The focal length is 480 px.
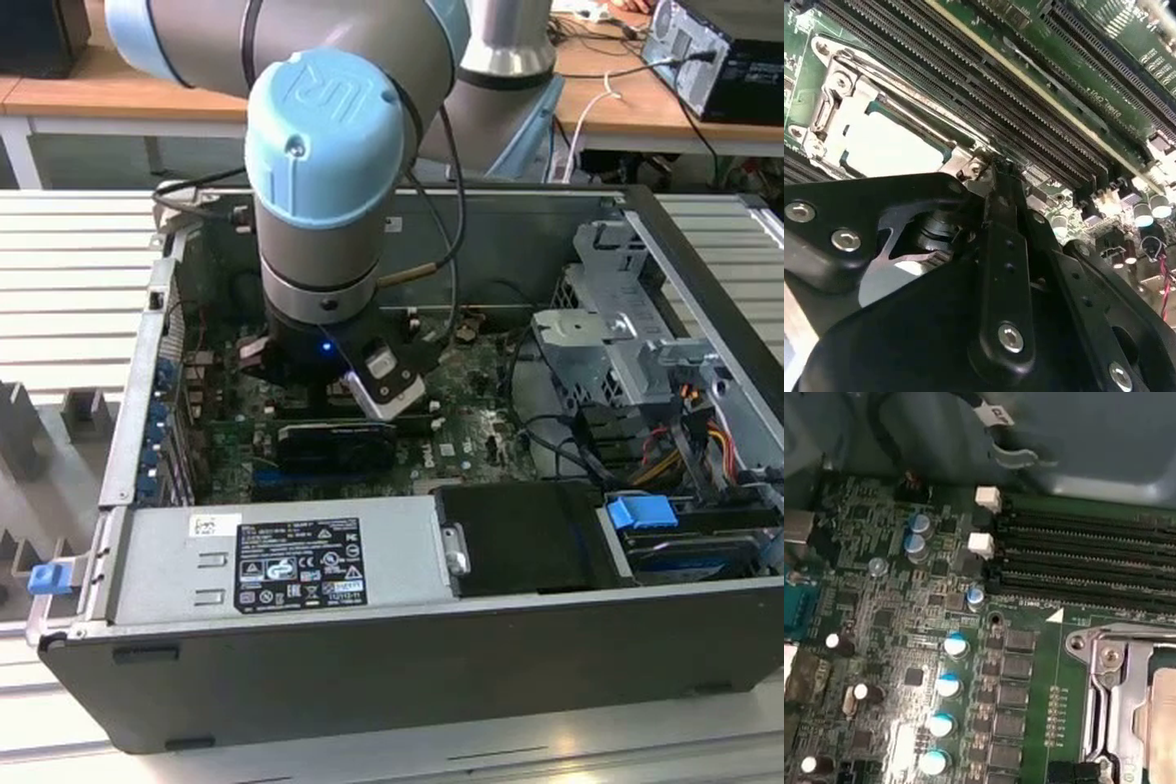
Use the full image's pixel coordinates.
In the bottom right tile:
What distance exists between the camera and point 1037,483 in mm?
199

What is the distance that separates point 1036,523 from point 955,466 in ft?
0.13

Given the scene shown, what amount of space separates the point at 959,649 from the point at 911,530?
2.12 inches

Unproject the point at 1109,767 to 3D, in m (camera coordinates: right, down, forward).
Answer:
(0.043, 0.061, 0.154)

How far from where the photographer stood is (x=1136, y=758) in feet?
0.51

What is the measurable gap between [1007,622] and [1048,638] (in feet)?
0.06

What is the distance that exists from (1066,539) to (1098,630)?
4.0 centimetres

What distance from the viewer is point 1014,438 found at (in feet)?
0.58

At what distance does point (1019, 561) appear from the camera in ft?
0.62

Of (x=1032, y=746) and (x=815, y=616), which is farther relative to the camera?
(x=815, y=616)

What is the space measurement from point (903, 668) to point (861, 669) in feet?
0.05

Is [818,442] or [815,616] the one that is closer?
[818,442]

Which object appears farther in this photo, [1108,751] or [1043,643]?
[1043,643]

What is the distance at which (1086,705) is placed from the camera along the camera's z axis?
16.8 centimetres

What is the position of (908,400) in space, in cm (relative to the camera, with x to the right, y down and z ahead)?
(-2.4, -6.3, 16.5)

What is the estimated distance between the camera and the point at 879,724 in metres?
0.17

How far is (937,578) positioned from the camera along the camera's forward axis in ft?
0.63

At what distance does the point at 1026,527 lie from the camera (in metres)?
0.20

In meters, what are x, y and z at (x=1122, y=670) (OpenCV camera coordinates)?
(0.052, 0.030, 0.169)

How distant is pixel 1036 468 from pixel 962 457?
0.03 m

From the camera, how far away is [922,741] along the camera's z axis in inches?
6.74
